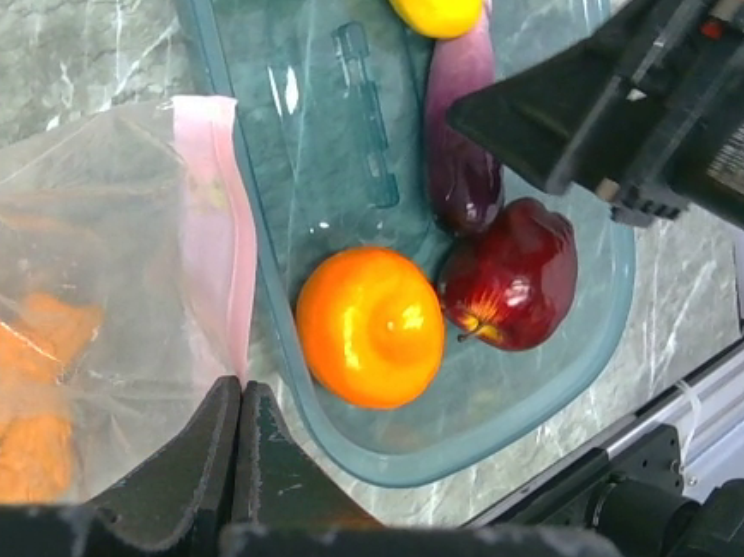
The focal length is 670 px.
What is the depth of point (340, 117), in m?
0.381
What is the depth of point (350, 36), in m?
0.375
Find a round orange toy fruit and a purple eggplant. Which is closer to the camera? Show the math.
Round orange toy fruit: pixel (369, 319), depth ≈ 33.5 cm
Purple eggplant: pixel (465, 173), depth ≈ 37.1 cm
Depths: 33.5 < 37.1
Closer to the camera: round orange toy fruit
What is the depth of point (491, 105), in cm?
31.5
